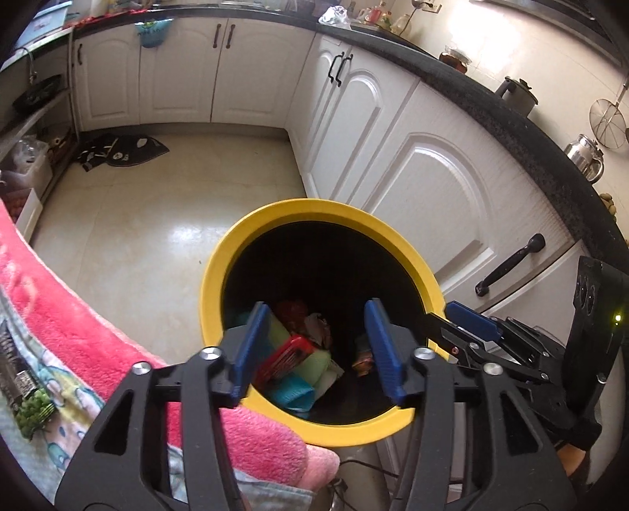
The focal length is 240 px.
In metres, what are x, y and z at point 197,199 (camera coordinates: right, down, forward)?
(-0.479, -0.210, 0.902)

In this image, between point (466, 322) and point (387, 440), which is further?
point (387, 440)

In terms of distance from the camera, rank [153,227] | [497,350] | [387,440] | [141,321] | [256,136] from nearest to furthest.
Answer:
[497,350] < [387,440] < [141,321] < [153,227] < [256,136]

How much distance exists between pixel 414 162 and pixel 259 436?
454mm

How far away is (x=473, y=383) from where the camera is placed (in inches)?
2.50

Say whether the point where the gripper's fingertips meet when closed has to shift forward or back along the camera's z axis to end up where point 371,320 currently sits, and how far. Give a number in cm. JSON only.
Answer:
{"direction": "back", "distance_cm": 2.0}

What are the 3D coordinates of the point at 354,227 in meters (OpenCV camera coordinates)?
(0.052, -0.030, 0.311)

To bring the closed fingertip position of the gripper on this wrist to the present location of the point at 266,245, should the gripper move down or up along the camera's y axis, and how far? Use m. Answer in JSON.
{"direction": "up", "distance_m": 0.040}

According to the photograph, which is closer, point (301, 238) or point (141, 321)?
point (301, 238)

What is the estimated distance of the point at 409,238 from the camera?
1.398ft

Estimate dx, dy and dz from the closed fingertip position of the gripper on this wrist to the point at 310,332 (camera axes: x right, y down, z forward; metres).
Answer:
(-0.005, 0.113, 0.286)

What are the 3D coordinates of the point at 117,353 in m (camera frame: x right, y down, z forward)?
(-0.120, 0.063, 0.101)

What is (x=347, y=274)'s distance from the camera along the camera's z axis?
0.363 m

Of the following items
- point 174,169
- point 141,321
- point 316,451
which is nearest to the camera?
point 316,451

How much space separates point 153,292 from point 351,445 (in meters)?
0.716

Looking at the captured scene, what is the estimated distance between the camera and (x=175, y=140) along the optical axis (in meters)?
1.073

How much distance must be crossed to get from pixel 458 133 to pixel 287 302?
1.319 ft

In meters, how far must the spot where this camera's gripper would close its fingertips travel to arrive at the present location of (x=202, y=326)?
0.098

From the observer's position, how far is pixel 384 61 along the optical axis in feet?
1.432

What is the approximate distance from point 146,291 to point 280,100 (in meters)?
1.082

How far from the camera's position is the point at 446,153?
330 millimetres

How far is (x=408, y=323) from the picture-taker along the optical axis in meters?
0.289

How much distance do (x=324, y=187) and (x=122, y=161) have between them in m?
1.016

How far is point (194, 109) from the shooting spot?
38.95 inches

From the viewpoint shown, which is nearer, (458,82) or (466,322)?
(466,322)

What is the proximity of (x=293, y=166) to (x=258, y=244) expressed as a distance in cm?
103.0

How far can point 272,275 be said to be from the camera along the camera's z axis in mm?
333
